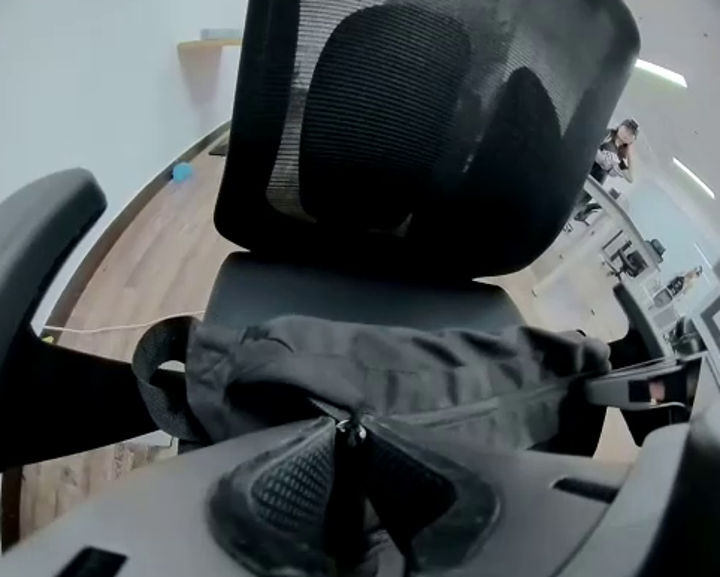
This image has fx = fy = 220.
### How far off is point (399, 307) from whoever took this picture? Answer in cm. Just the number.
27.4

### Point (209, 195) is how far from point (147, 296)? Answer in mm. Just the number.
634

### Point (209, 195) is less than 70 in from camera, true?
yes

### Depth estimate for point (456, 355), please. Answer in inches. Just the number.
6.5

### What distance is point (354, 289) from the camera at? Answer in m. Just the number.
0.272

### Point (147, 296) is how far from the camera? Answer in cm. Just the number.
58.1

